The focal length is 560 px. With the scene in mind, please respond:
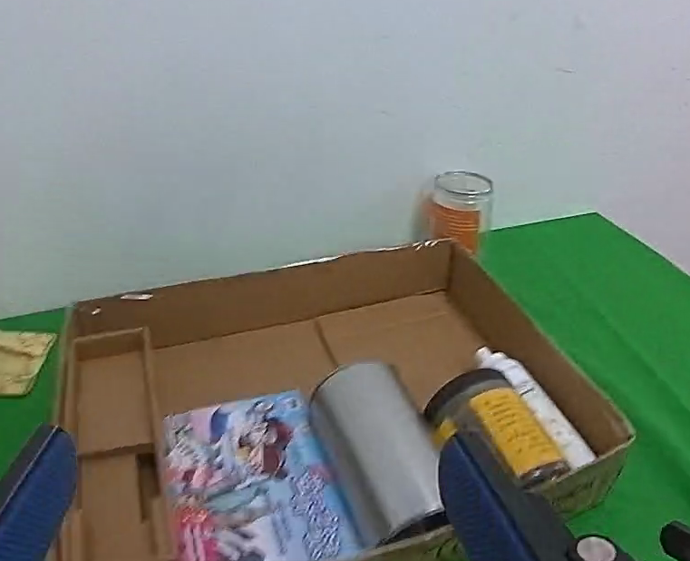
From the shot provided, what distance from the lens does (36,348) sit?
60.8cm

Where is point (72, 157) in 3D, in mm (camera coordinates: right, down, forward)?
(-323, -149, 601)

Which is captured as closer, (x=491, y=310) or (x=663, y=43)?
(x=491, y=310)

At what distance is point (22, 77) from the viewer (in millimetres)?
532

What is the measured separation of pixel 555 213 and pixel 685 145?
13.24 inches

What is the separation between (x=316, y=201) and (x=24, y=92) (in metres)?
0.395

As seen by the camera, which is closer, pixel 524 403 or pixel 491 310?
pixel 524 403

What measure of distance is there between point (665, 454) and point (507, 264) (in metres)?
0.364

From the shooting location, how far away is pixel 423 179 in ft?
2.505

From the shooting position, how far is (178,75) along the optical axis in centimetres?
59.4

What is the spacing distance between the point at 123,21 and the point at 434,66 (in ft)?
1.272

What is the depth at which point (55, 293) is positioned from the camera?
0.683m

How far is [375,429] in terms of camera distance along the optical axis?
16.56 inches

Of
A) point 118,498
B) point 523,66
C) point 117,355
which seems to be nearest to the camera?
point 118,498

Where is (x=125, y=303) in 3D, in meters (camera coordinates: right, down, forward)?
(-0.230, 0.025, 0.557)

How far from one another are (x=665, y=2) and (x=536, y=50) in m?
0.299

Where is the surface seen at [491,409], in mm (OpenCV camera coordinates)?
(122, 104, 440)

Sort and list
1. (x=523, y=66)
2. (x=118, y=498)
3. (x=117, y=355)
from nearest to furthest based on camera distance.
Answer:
(x=118, y=498) < (x=117, y=355) < (x=523, y=66)

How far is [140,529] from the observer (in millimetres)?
382

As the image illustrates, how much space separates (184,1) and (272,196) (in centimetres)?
27.0

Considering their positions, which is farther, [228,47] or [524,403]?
[228,47]

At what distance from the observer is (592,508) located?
42.0 centimetres

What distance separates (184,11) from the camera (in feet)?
1.829
